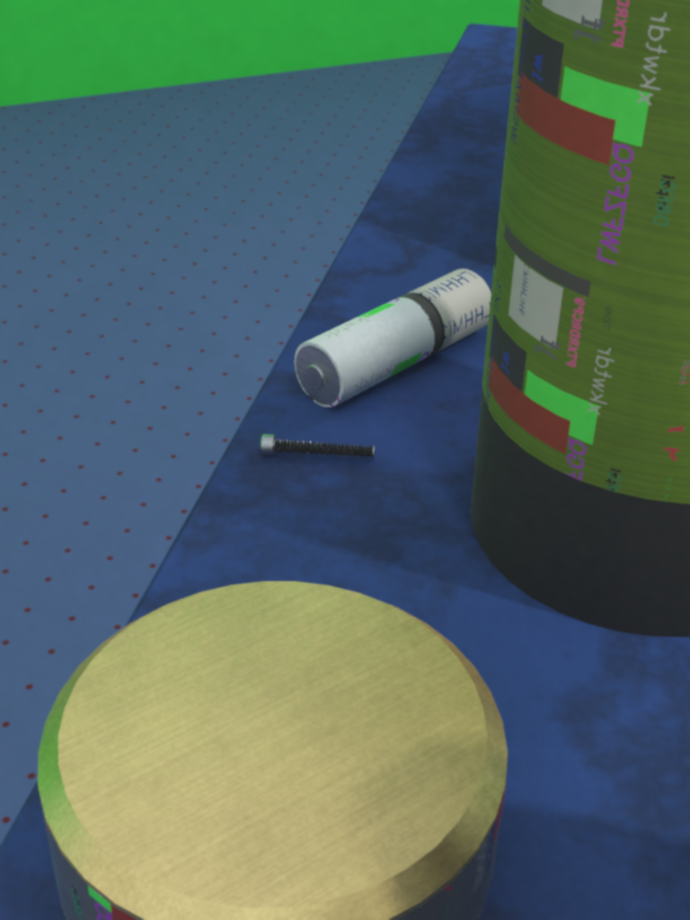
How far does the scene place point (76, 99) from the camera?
9.041ft

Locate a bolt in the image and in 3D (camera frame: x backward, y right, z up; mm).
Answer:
(310, 448), at (-348, -10, 3)

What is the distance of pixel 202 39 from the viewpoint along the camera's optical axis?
281.0cm

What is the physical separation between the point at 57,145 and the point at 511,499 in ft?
7.91

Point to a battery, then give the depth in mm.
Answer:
(392, 337), 372 mm

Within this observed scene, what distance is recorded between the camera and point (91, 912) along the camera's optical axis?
0.674 feet

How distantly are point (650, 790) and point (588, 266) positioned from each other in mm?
109

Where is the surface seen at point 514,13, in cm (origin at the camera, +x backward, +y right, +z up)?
(-309.6, 42.5, 112.0)

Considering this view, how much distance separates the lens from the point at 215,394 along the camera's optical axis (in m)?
1.77

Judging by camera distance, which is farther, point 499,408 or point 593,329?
point 499,408

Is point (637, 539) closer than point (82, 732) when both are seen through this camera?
No

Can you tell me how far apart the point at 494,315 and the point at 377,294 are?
148 mm

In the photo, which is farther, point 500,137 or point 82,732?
point 500,137

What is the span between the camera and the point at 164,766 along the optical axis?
0.21m

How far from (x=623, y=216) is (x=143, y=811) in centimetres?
14.2

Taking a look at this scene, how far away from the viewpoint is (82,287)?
2.03m

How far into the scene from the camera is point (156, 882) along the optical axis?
195 mm

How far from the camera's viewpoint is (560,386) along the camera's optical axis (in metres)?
0.27

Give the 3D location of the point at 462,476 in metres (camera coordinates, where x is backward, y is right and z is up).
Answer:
(-0.345, 0.033, -0.005)
